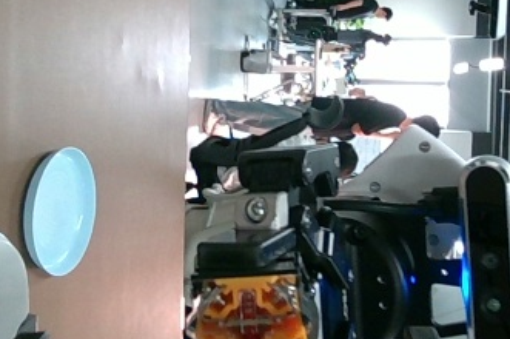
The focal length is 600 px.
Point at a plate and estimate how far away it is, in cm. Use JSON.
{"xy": [60, 201], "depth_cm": 89.7}
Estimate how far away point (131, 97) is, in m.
1.19
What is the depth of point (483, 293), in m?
0.27
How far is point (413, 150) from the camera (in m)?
0.31
